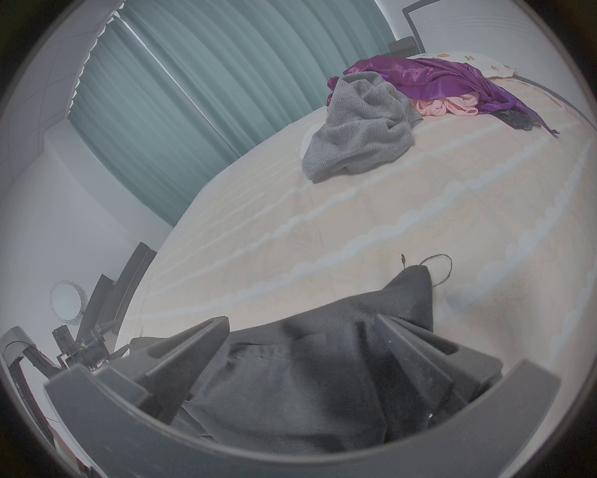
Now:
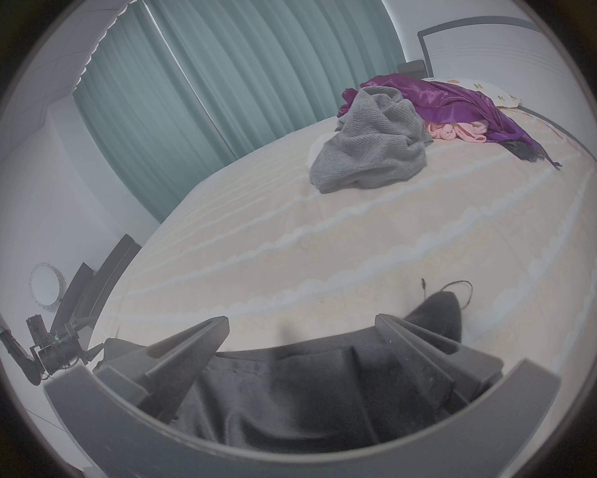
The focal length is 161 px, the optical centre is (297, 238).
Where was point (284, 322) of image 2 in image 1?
[280, 300]
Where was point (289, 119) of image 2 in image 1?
[286, 113]
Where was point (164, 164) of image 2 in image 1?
[169, 170]
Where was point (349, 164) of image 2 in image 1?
[333, 153]
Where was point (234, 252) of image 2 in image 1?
[239, 245]
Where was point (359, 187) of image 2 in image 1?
[348, 173]
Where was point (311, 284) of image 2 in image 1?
[302, 267]
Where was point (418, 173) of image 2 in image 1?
[404, 153]
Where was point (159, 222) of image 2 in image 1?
[172, 227]
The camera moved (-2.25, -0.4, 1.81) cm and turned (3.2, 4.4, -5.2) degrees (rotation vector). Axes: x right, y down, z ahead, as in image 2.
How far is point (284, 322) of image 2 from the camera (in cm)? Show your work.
In image 1: (280, 300)
Lens distortion: small
Without the rotation = (280, 300) rotated by (-3.2, -4.4, 5.2) degrees = (261, 309)
Shift in x = 261 - 284 = -23 px
Pixels from centre = 261 - 297 = -36 px
Depth = (focal length * move right - pixels from centre * move ahead) / shift = (161 * (-2.25) - (-36) * 1.81) / (-23) = (-362.25 - (-65.16)) / (-23) = -297.09 / (-23) = 12.9 cm
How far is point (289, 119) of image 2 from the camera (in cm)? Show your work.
In image 1: (286, 113)
Lens distortion: too large to triangulate
Depth by eye ≈ 113.0 cm
